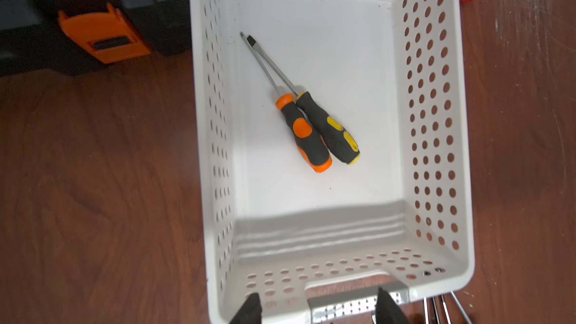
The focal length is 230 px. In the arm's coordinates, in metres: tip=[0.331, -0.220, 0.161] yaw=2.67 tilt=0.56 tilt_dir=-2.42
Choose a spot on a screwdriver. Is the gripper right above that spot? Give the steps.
Screwdriver: pixel (308, 140)
Spot straight below the gripper: (286, 228)
Gap right in the image ≈ 0.019 m
Gap up in the image ≈ 0.083 m
Image right, in the arm's axes = (cos(yaw), sin(yaw)) = (cos(2.67), sin(2.67)) = (-0.891, 0.454)
Image up, in the arm's axes = (-sin(yaw), cos(yaw)) = (-0.454, -0.891)
Move = gap right * image right + gap up * image up = 0.019 * (-0.891, 0.454) + 0.083 * (-0.454, -0.891) = (-0.055, -0.065) m
Target = tip + move = (0.331, -0.220) + (-0.055, -0.065) = (0.276, -0.285) m
Length of the move = sqrt((-0.055)^2 + (-0.065)^2) = 0.085 m
Lined up (within 0.02 m)? 0.085 >= 0.02, so no
